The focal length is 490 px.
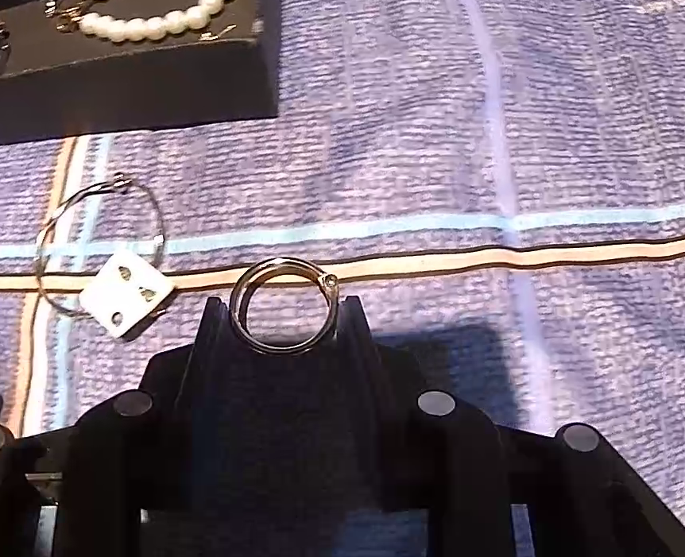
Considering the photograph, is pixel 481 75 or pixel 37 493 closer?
pixel 37 493

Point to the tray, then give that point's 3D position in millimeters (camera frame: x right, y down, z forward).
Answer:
(91, 109), at (-90, -59, 152)

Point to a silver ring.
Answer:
(281, 315)

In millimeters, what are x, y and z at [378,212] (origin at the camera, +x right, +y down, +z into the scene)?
(11, -20, 152)

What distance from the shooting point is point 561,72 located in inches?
6.44

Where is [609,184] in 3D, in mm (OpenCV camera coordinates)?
(94, -28, 150)

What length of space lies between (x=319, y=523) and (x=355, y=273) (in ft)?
0.244

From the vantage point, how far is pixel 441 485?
70 millimetres

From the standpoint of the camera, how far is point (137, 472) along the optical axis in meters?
0.072

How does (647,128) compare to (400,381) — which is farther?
(647,128)

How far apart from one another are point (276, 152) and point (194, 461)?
114mm

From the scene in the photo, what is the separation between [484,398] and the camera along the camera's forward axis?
132mm

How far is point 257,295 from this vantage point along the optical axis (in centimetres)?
14.8

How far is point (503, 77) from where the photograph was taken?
16.1 centimetres

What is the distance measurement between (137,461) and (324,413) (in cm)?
6.9

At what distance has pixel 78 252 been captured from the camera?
15.6 centimetres

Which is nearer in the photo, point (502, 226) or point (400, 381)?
point (400, 381)

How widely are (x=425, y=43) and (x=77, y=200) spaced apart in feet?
0.476

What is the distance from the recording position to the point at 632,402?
0.420 feet
